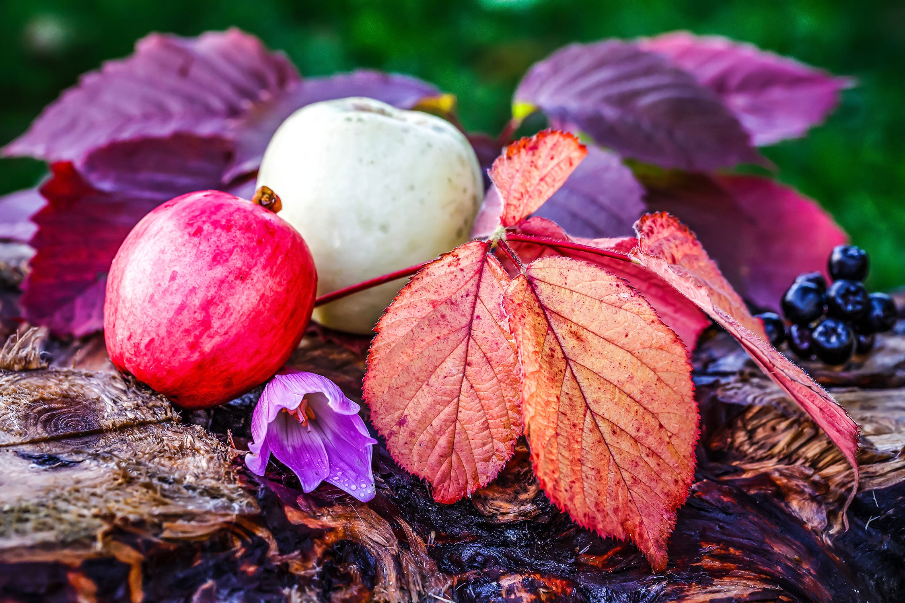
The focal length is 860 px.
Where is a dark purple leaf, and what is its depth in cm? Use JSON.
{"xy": [635, 107], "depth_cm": 28.5}
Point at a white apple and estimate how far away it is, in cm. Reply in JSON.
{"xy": [371, 195], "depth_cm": 23.5}
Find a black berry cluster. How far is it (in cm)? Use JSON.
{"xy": [831, 312], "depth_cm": 26.0}
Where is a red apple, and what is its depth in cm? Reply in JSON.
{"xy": [207, 298], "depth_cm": 19.7}
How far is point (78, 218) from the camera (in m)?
0.257
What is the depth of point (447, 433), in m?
0.193
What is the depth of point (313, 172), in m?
0.237
